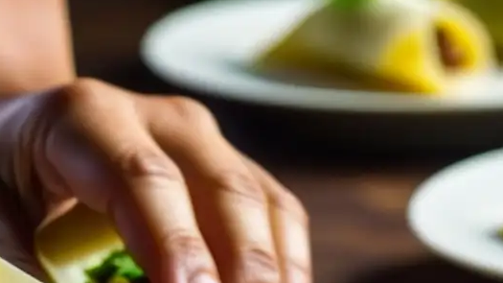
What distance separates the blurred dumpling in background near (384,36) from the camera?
42.2 inches
